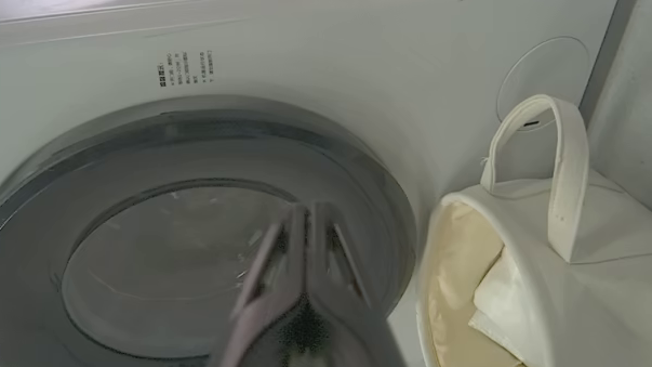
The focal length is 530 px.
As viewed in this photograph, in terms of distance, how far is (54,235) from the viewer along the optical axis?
1.573 feet

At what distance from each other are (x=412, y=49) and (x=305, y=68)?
96 millimetres

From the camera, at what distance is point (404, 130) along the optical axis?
0.523 m

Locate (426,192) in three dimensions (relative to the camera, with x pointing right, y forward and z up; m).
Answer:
(0.106, 0.575, -0.009)

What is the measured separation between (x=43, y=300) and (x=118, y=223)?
4.29 inches

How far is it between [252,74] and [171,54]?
7.0 cm

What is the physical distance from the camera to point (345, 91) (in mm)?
483

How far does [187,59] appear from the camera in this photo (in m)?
0.432

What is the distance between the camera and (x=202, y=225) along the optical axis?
56.9 centimetres

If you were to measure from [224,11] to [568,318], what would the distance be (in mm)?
349

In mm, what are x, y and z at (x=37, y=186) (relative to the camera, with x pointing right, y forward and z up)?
(-242, 438, -3)

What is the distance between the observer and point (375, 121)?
510 mm

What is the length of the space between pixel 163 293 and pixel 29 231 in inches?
7.78

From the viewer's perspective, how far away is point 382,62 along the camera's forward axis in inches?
18.43

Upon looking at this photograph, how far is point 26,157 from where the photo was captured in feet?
1.472

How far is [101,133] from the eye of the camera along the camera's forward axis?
1.433 feet

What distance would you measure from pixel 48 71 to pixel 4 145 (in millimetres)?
79

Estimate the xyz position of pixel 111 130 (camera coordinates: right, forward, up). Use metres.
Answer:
(-0.180, 0.437, 0.044)
